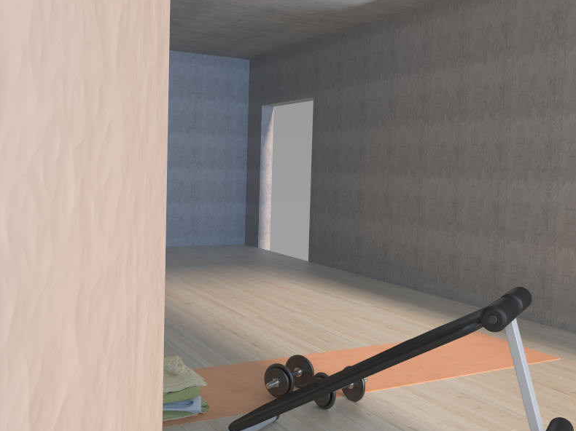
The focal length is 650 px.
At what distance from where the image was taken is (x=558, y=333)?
476 cm

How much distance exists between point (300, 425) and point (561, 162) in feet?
10.2

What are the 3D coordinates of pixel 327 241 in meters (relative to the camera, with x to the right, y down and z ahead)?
(0.47, 0.31, 7.78)

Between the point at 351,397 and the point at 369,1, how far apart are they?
163 inches

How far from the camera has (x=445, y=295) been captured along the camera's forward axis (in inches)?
236

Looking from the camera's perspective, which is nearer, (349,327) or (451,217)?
(349,327)

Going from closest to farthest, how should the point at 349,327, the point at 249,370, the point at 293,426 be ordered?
the point at 293,426 → the point at 249,370 → the point at 349,327

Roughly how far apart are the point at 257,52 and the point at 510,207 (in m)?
4.81

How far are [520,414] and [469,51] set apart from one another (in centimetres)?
355

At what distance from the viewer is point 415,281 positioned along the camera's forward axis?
6.37 m

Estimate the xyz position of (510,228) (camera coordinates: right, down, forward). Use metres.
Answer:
(1.83, 0.10, 5.32)

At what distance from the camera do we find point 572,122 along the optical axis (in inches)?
188

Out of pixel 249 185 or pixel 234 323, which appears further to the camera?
pixel 249 185

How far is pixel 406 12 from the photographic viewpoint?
6.44 meters

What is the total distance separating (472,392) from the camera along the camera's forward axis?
3.43 meters

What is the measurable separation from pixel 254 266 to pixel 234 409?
14.8ft

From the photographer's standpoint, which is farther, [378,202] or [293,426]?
[378,202]

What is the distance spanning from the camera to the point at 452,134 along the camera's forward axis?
232 inches

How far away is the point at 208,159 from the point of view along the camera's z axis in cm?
942

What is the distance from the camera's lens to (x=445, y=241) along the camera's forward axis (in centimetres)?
598

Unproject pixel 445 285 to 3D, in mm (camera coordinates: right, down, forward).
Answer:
(1460, 644, 5986)

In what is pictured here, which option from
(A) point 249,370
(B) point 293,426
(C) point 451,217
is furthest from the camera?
(C) point 451,217

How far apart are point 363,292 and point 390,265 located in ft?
2.19
